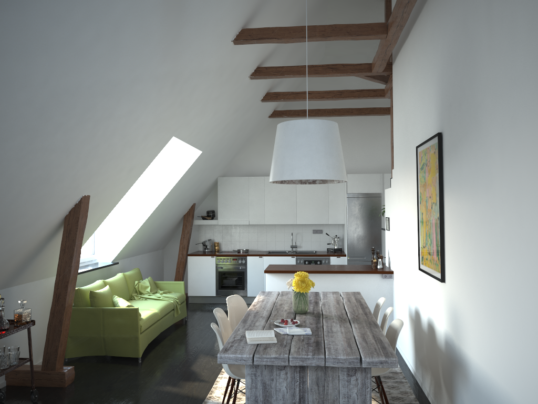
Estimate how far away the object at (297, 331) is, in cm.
351.5
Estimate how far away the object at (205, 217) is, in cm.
918.7
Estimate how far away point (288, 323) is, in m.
3.709
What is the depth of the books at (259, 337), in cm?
333.3
